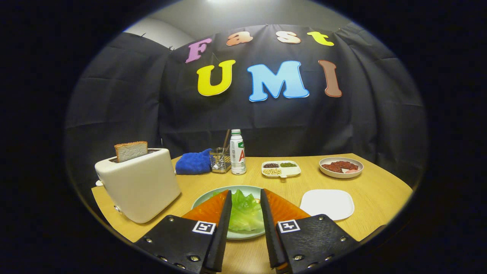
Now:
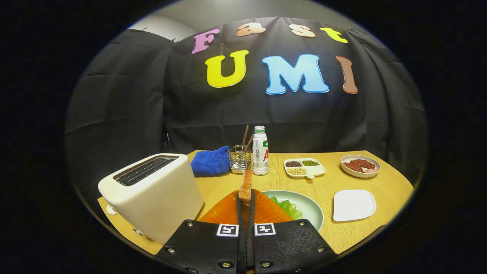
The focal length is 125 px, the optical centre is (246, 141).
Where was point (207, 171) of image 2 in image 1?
[190, 169]
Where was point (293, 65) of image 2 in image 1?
[275, 73]
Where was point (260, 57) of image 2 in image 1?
[245, 66]
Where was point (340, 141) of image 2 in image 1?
[324, 145]
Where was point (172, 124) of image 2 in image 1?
[165, 129]
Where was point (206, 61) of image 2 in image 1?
[197, 71]
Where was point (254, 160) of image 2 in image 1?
[231, 160]
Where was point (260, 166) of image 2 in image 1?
[236, 166]
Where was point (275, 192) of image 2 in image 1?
[243, 187]
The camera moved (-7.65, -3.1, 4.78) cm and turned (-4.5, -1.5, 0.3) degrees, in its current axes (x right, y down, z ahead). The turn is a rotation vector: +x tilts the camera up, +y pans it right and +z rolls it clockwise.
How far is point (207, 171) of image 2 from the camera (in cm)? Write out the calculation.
Same point in image 1: (190, 169)
Lens distortion: too large to triangulate
Estimated depth ≈ 43.8 cm
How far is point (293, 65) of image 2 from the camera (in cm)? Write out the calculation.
Same point in image 1: (275, 73)
Lens distortion: too large to triangulate
Estimated depth ≈ 54.4 cm
